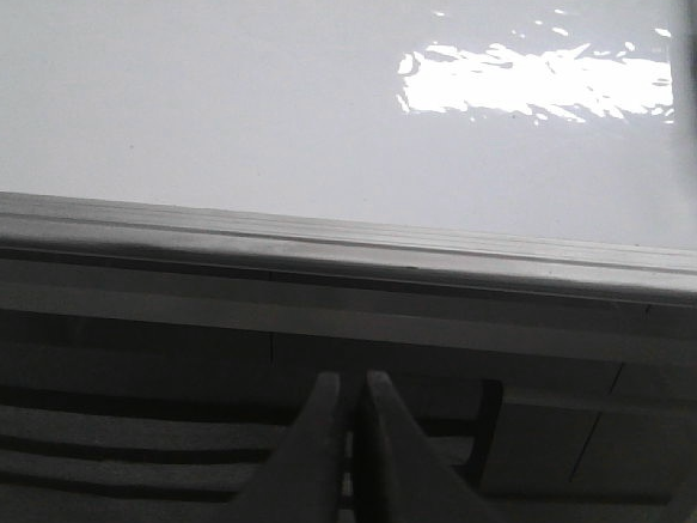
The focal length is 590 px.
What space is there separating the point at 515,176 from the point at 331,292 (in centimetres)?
9.2

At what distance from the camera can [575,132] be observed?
0.247 meters

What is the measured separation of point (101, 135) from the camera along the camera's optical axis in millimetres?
250

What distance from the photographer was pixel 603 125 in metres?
0.247

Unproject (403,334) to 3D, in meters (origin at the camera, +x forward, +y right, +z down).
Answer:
(0.282, 0.026, 0.035)

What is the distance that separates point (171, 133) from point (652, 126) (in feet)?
0.663

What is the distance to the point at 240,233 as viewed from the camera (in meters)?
0.240

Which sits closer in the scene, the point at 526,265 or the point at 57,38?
the point at 526,265

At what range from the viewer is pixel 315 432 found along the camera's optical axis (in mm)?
89

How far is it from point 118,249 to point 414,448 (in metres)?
0.188

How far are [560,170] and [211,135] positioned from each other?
0.483 feet

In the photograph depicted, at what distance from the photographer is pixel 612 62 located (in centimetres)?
25.1

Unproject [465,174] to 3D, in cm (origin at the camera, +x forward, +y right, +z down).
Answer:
(24.6, 4.9, -3.7)

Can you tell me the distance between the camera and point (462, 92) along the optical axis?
25.1cm

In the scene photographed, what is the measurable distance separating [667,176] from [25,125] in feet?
0.882

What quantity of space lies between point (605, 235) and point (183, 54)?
19.3 cm

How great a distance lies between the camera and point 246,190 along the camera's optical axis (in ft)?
0.807

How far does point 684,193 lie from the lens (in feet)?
0.796

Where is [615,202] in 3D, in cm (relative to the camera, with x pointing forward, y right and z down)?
(24.3, 11.0, -2.4)
